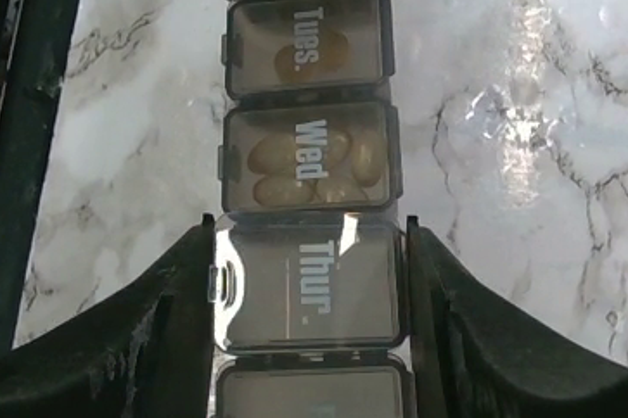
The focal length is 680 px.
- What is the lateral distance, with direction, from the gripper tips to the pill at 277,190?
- Left by 0.8 cm
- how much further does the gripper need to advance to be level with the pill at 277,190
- Around 1.0 cm
